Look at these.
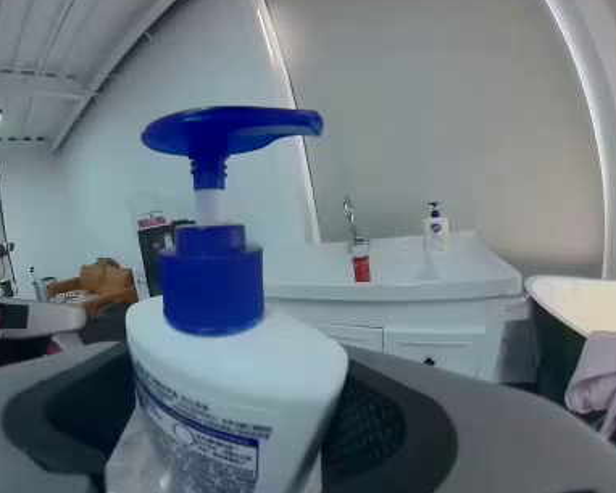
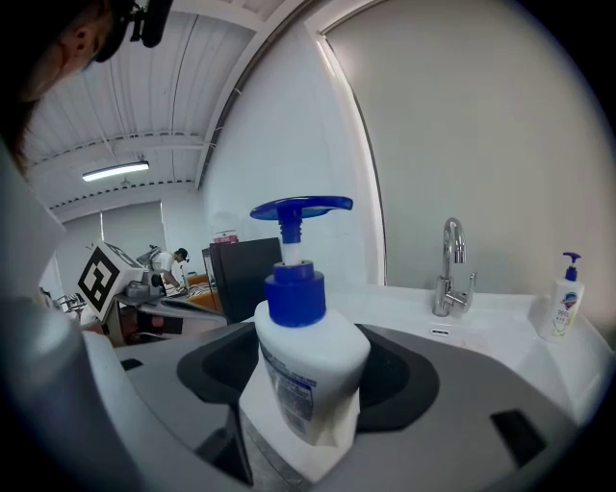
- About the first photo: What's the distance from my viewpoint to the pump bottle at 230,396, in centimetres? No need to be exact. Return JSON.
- {"value_cm": 6}
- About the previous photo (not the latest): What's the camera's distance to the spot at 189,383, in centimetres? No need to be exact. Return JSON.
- {"value_cm": 6}
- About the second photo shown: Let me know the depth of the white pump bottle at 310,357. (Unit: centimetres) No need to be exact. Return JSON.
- {"value_cm": 6}
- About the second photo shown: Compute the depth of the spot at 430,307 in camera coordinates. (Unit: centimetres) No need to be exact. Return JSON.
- {"value_cm": 33}
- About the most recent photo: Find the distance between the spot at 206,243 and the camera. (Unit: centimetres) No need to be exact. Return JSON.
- {"value_cm": 321}
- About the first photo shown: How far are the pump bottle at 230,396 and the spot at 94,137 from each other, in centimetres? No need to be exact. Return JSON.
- {"value_cm": 323}
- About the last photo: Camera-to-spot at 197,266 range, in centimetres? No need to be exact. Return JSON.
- {"value_cm": 306}
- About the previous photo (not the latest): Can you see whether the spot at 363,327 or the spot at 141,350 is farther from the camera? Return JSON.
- {"value": "spot at 363,327"}
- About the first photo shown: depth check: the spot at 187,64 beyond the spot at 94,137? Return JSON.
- {"value": false}
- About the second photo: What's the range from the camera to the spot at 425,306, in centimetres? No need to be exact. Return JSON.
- {"value_cm": 34}
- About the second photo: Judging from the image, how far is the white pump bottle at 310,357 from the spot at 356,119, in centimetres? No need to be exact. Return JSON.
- {"value_cm": 80}
